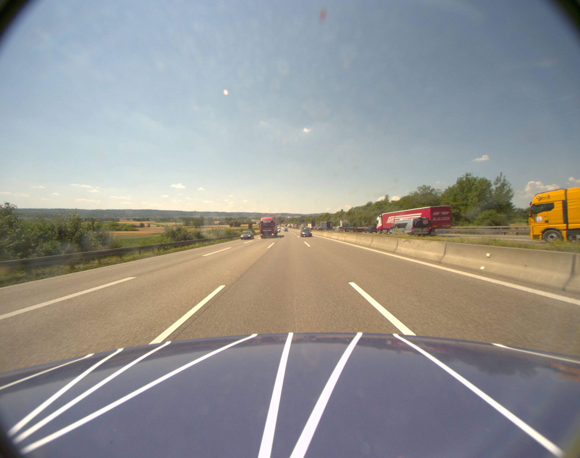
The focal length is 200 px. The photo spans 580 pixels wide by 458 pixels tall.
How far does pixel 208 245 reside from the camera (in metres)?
23.3

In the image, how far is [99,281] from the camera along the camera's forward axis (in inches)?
297

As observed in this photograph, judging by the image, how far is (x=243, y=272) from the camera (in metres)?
8.16

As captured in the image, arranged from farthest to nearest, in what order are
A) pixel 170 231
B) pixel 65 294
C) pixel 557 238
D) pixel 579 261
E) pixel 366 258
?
pixel 170 231
pixel 557 238
pixel 366 258
pixel 65 294
pixel 579 261

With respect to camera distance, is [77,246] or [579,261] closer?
[579,261]

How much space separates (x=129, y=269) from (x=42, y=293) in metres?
3.75

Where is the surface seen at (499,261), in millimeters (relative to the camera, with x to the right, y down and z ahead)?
(5880, 855, 5759)

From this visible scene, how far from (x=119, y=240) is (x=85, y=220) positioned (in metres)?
3.03

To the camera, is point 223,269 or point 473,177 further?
point 473,177

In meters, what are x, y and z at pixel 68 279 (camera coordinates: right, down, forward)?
(-8.81, 1.92, 8.05)

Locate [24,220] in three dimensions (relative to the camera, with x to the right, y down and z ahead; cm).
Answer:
(-1412, -58, 1076)

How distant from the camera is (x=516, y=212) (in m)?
52.9

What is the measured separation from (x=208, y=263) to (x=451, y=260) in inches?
425

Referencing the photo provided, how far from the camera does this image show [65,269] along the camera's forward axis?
30.0 feet

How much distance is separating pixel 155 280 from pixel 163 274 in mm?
1151

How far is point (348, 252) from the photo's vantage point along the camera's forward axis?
43.6 ft

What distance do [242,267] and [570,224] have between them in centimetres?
2092

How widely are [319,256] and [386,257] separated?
3.51 metres

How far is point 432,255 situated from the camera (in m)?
8.54

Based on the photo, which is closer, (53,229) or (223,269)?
(223,269)

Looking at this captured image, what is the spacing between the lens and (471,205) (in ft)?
154

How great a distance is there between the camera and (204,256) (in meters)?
13.8

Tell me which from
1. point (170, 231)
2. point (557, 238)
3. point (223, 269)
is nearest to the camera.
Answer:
point (223, 269)
